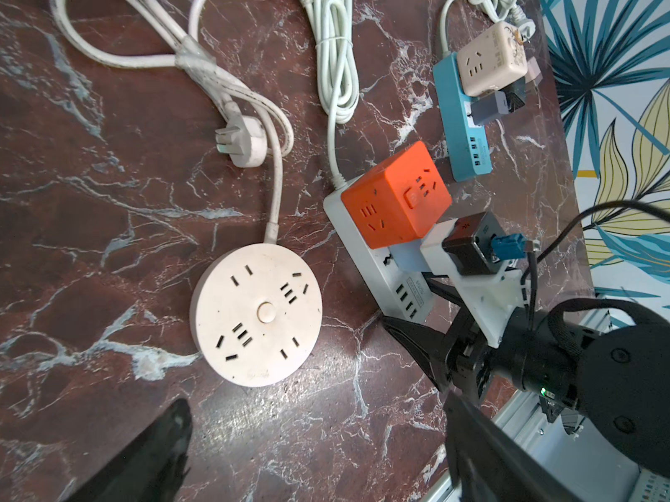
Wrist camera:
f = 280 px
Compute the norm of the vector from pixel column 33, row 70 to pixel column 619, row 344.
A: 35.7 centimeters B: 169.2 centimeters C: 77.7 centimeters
A
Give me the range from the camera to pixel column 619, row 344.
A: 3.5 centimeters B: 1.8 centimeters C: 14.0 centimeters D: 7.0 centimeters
C
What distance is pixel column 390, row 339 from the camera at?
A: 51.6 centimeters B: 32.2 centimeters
B
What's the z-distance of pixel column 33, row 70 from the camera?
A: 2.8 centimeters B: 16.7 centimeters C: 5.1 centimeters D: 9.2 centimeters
B
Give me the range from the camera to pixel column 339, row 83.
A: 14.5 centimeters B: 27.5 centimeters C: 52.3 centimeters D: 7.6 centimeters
B
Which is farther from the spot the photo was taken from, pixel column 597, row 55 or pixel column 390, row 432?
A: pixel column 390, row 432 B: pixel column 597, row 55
B
